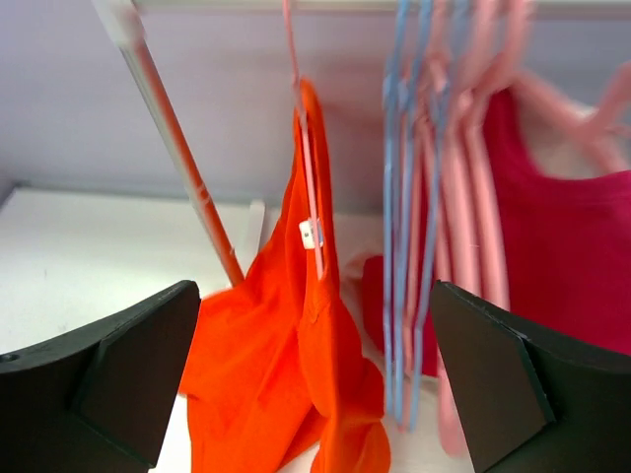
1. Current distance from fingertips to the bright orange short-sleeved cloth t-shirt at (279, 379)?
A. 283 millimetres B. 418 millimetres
B
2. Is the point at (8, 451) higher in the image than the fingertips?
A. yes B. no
B
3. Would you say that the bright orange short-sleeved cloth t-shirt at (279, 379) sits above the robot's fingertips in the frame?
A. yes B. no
B
